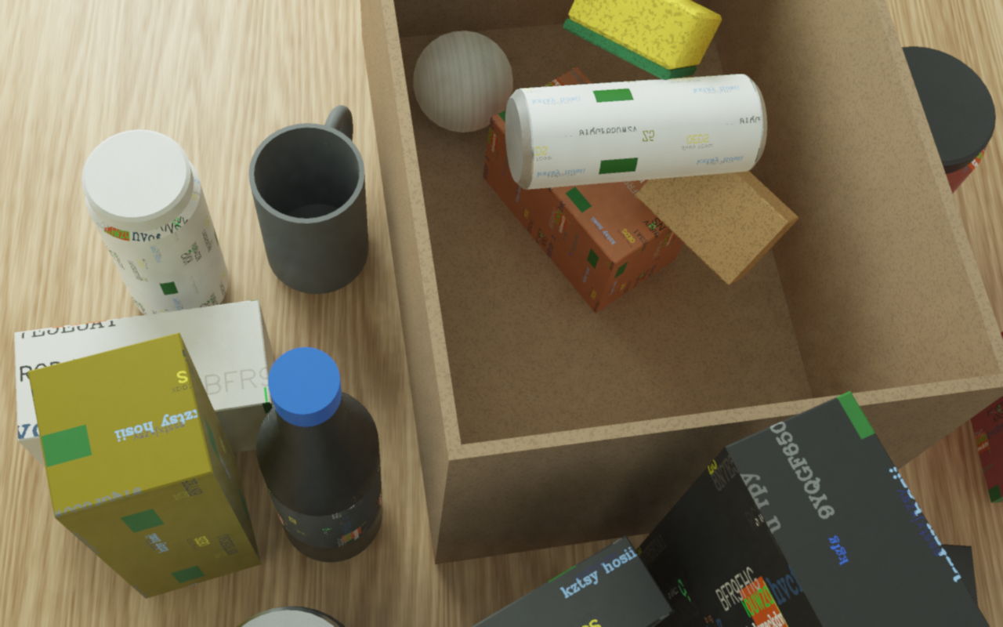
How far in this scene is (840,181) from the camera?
2.240 ft

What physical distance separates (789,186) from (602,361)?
0.163m

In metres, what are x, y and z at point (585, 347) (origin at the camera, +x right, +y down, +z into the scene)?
(0.054, 0.022, 0.763)

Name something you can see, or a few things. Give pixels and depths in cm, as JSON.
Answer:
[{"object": "can", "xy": [634, 130], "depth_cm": 61.8}, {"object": "jar", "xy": [155, 222], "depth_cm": 62.7}]

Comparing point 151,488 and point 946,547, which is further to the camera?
point 946,547

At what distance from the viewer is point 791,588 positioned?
423 mm

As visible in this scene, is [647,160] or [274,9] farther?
[274,9]

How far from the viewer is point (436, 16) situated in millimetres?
830

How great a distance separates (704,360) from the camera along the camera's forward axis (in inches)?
30.13

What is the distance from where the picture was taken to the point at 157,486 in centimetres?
50.9

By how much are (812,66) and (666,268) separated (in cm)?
16.4

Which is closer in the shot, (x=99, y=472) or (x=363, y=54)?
(x=99, y=472)

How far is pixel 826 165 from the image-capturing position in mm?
699

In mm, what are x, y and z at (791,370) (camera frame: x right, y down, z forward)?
(188, 37, 768)

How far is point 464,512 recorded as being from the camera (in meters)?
0.594

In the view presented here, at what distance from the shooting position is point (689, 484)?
24.28 inches

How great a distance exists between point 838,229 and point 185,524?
1.310 ft

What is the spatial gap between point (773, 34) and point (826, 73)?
3.27 inches
